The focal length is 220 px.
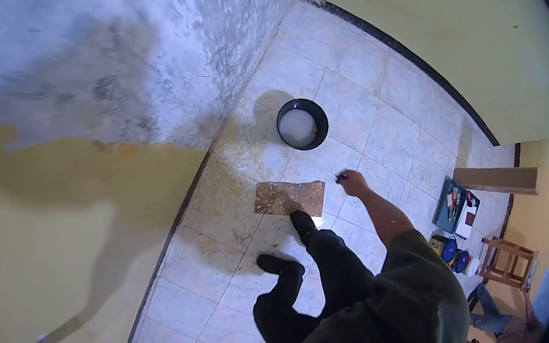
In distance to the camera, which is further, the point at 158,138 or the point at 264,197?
the point at 264,197

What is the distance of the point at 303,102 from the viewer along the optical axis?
3.204 feet

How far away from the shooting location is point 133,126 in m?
0.348

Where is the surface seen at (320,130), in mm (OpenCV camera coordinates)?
(218, -187, 1020)

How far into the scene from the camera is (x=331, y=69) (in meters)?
1.199

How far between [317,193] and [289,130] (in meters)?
0.379

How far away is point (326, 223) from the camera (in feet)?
3.938

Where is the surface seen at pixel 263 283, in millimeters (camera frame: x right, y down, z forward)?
(-46, 644, 1176)

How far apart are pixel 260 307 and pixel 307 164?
0.754 m

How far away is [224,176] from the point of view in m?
1.152

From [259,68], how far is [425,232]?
152.0 centimetres

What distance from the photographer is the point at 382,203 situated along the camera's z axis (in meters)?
0.505

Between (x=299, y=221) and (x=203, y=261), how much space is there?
0.574 meters

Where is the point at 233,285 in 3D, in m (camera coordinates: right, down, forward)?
(-0.219, 0.663, 1.163)

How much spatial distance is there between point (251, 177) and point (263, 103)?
40.0 cm

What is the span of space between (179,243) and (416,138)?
1595mm

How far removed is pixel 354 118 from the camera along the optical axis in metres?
1.224

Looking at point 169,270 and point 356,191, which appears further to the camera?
point 169,270

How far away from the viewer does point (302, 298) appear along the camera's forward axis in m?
1.193

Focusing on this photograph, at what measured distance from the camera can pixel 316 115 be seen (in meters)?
1.001

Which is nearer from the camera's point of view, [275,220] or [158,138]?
[158,138]
